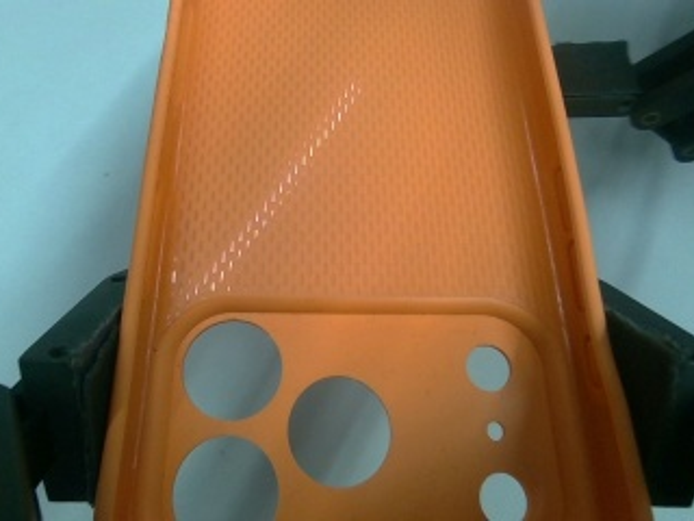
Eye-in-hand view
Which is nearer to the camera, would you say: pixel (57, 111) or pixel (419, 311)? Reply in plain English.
Of pixel (57, 111) and pixel (419, 311), nearest the camera position is pixel (419, 311).
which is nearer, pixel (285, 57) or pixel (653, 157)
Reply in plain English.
Pixel (285, 57) and pixel (653, 157) differ in depth, and the closer of them is pixel (285, 57).
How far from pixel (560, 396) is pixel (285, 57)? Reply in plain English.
The real-world distance between pixel (285, 57) and pixel (560, 396) is approximately 7.6 centimeters.
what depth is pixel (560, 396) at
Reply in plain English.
The estimated depth of pixel (560, 396) from the camera is 7.5 centimeters.
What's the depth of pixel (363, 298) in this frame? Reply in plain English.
Measured from the camera, pixel (363, 298) is 7.6 centimeters away.
